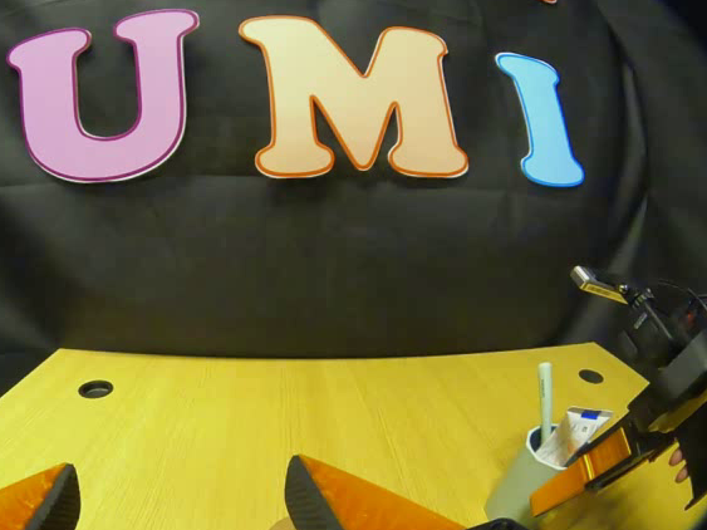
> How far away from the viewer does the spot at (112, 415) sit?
About 0.399 m
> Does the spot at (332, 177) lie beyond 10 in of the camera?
Yes
